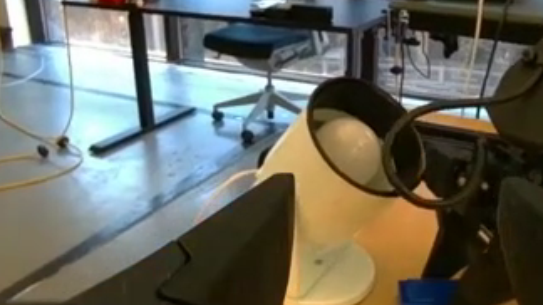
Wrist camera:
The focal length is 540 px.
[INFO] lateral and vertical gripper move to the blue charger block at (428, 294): Right: 6.0 cm, down: 25.5 cm.
